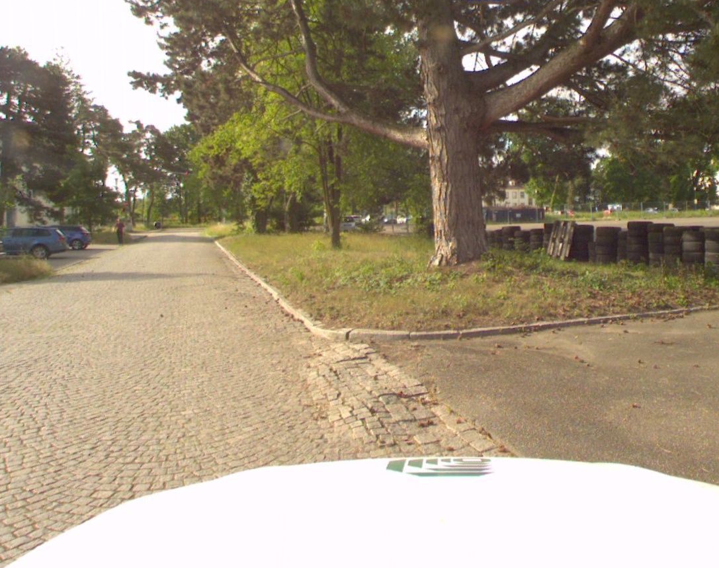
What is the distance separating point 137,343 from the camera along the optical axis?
8.55m

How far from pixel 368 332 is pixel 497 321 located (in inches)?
65.2

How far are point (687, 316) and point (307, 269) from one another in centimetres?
921

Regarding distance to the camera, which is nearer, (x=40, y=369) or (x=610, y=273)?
(x=40, y=369)

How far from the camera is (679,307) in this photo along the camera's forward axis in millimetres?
8664

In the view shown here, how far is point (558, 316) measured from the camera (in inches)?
327

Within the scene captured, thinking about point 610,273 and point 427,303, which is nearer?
point 427,303

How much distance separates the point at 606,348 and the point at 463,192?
17.7 ft

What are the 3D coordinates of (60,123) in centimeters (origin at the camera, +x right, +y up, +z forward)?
(-2613, 1428, 5920)

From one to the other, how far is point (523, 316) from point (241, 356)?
3.54 meters

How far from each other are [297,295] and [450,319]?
14.5ft

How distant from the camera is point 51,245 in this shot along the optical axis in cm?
3117

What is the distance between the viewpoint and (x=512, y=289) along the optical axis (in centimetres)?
942

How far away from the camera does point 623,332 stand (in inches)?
290

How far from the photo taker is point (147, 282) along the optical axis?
16.7 meters

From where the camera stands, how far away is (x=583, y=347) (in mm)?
6773

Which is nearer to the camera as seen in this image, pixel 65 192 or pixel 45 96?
pixel 65 192

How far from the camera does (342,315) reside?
8.87 meters

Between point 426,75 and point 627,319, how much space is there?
230 inches

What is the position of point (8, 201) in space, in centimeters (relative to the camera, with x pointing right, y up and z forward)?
(-1069, 262, 2105)

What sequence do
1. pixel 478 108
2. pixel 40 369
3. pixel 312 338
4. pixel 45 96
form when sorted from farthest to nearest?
pixel 45 96 > pixel 478 108 > pixel 312 338 > pixel 40 369

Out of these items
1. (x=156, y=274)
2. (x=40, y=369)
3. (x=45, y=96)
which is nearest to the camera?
(x=40, y=369)

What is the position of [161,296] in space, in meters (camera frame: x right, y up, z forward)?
(-3.89, -0.19, 13.53)
